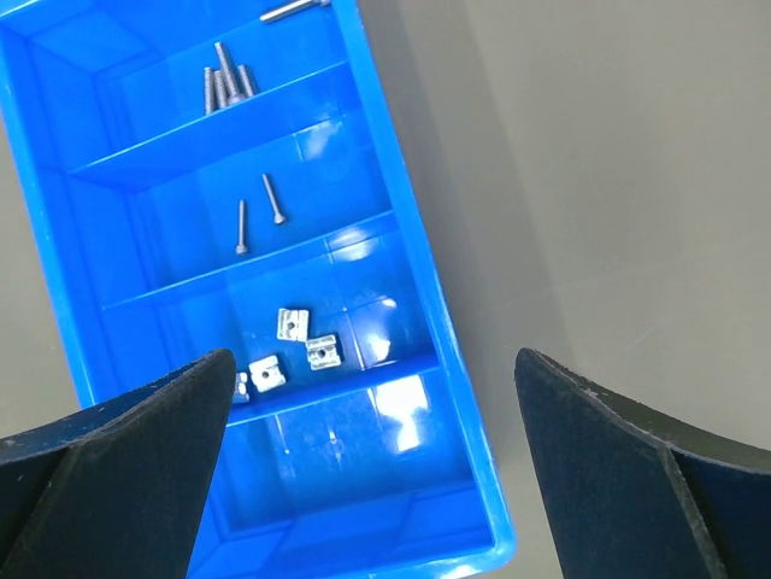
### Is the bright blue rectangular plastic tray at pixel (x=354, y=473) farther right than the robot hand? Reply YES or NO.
NO

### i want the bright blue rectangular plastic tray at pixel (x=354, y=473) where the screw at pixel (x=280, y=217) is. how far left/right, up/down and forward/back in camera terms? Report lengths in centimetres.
left 4.8, then up 16.5, then back 0.1

